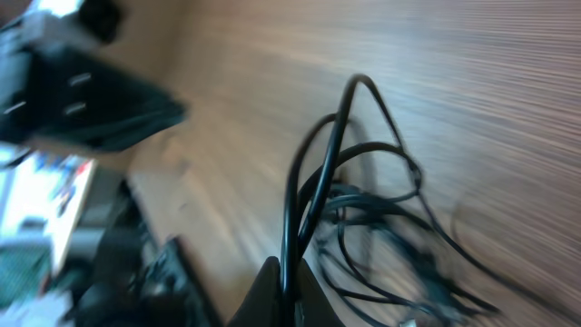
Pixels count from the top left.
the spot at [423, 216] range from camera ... 23.7 cm
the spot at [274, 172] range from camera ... 37.8 cm
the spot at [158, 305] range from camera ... 38.2 cm
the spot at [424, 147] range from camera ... 24.7 cm
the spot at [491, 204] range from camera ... 20.5 cm
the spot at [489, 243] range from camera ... 20.2 cm
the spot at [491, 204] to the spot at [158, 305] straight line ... 39.2 cm
